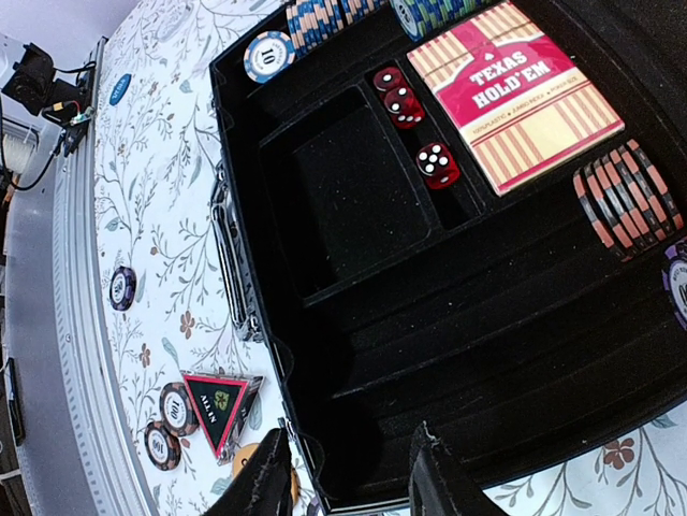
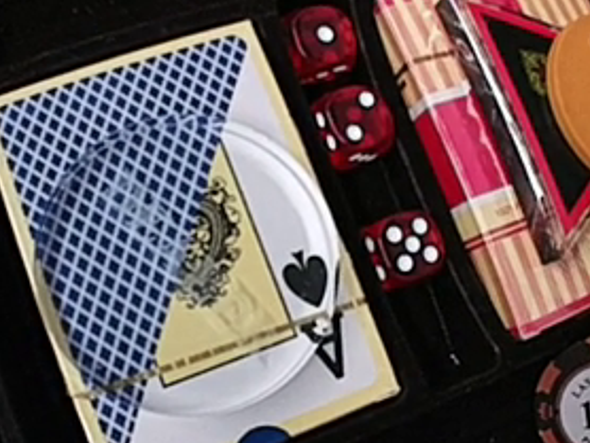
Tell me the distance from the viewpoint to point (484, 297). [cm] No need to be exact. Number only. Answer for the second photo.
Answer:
17
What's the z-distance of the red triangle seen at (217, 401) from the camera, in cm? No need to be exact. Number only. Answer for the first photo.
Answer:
20
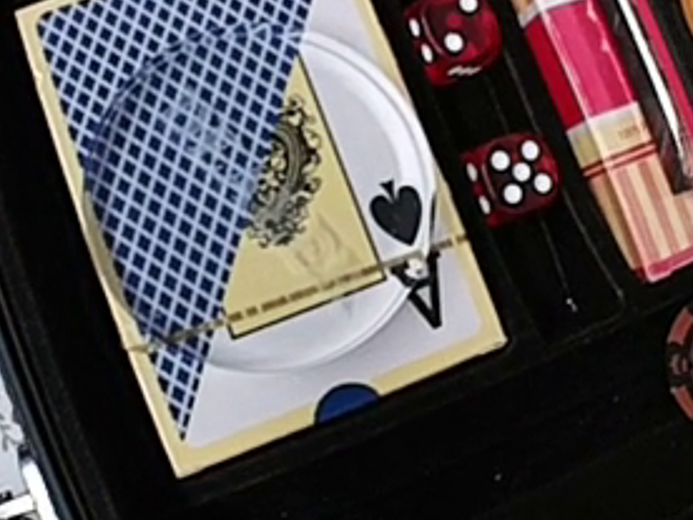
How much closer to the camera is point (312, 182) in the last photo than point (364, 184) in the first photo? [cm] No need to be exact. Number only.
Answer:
4
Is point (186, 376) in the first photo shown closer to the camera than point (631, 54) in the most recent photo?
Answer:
No.
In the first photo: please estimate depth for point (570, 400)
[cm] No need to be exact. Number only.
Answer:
12
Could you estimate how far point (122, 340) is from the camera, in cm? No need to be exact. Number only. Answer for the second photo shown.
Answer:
14
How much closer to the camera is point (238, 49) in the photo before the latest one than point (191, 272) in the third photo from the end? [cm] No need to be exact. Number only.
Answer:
9
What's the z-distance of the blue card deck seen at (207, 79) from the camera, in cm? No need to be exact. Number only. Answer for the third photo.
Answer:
15
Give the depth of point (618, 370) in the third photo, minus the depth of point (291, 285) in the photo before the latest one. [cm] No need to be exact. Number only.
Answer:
3
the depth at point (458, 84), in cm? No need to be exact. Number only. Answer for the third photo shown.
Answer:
18
